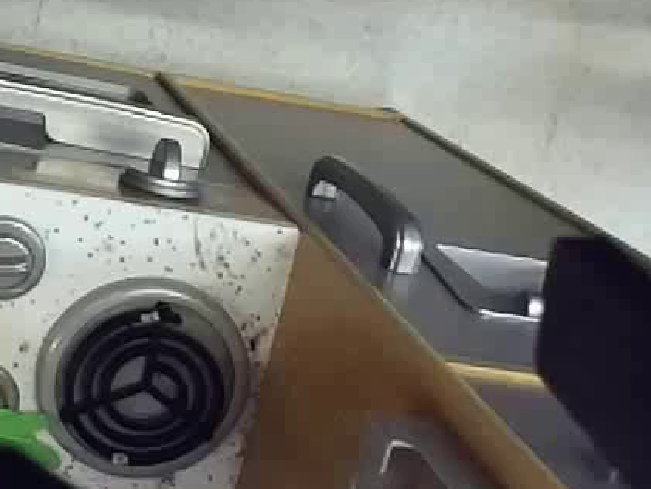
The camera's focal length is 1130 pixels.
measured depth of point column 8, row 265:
66.2 cm
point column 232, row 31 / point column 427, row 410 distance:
73.8 cm
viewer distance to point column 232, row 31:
123.0 cm
